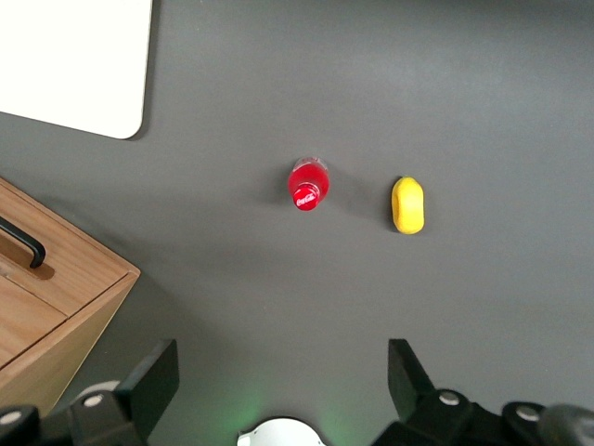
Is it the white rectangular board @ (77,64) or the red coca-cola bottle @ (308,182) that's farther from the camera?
The white rectangular board
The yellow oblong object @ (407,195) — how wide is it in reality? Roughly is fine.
About 4 cm
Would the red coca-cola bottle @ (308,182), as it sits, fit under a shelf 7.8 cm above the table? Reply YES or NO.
NO
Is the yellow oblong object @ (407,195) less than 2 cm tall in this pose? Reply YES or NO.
NO
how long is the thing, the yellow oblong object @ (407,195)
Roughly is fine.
About 8 cm
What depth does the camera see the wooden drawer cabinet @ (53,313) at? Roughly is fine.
About 44 cm
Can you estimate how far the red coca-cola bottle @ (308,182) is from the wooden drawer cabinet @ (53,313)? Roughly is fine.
About 35 cm
